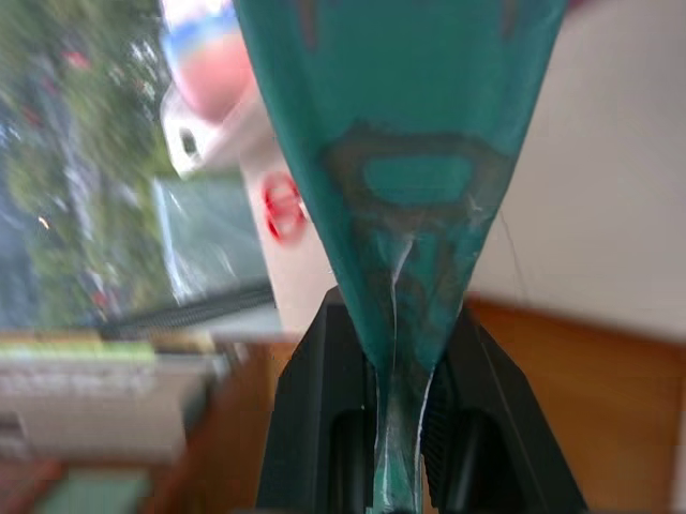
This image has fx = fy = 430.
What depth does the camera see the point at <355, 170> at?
About 64 millimetres from the camera.
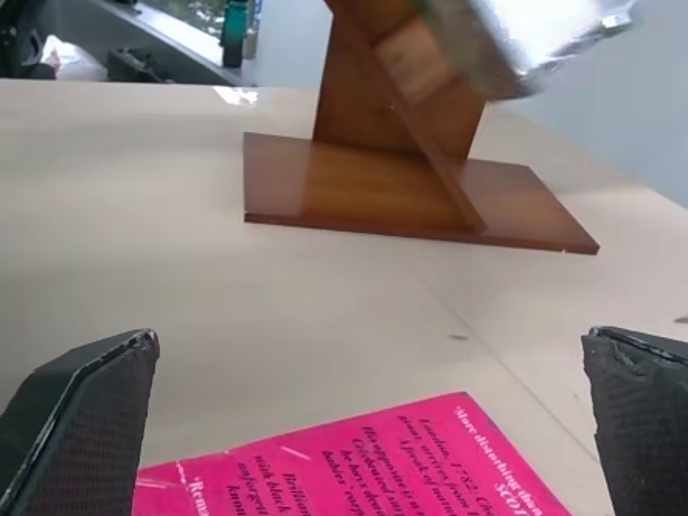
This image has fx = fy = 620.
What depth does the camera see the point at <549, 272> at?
About 456 millimetres from the camera.
